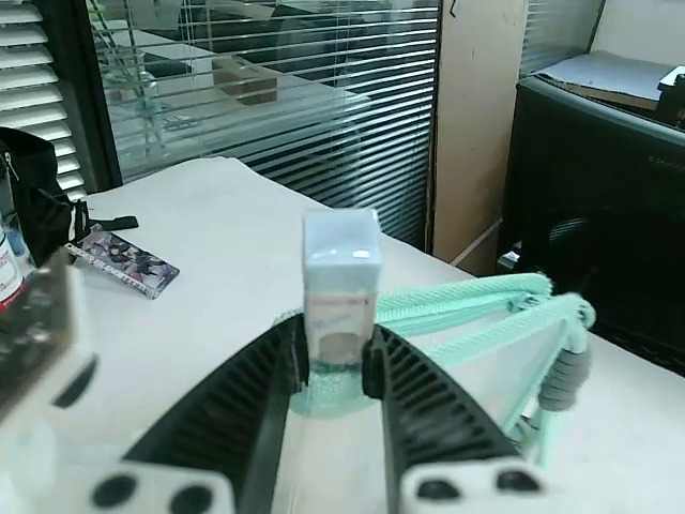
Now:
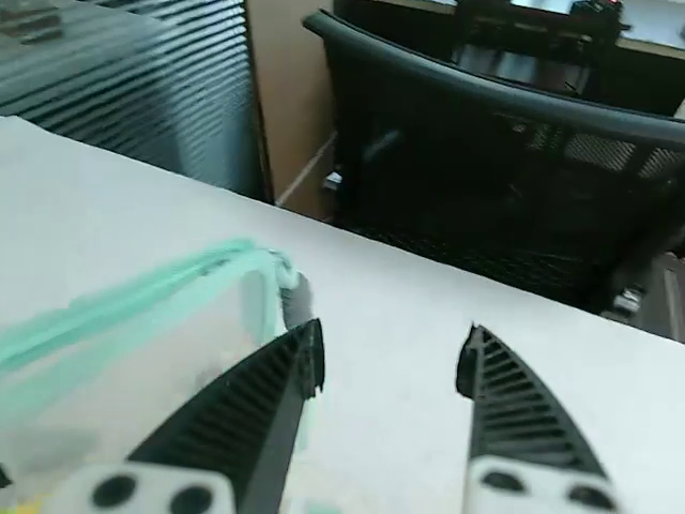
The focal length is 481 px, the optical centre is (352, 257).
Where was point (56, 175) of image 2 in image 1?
[247, 213]
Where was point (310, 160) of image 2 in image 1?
[474, 240]
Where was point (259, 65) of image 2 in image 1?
[439, 142]
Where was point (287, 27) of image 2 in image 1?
[474, 107]
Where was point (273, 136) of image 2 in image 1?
[440, 210]
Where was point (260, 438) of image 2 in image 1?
on the gripper
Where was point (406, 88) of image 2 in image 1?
[629, 156]
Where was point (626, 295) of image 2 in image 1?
out of view
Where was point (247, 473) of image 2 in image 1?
on the gripper
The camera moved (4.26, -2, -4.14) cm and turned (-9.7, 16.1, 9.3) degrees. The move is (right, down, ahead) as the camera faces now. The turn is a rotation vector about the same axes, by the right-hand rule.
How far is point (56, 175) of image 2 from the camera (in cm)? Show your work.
In image 1: (247, 213)
Lens distortion: small
Corrected for the turn = (247, 213) rotated by (9.7, -16.1, -9.3) degrees = (72, 151)
Disparity in y = 151 - 175 = -24 px
Pixels from centre = 151 - 257 = -106 px
Depth = (focal length * move down - pixels from centre * move ahead) / disparity = (481 * (-2) - (-106) * (-4.14)) / (-24) = (-962 - 438.84) / (-24) = -1400.84 / (-24) = 58.4 cm
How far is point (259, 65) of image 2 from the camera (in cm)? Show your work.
In image 1: (439, 142)
Lens distortion: small
Corrected for the turn = (439, 142) rotated by (9.7, -16.1, -9.3) degrees = (276, 50)
Disparity in x = 276 - 259 = 17 px
Pixels from centre = 276 - 352 = -76 px
Depth = (focal length * move right - pixels from centre * move ahead) / disparity = (481 * 4.26 - (-76) * (-4.14)) / 17 = (2049.06 - 314.64) / 17 = 1734.42 / 17 = 102.0 cm
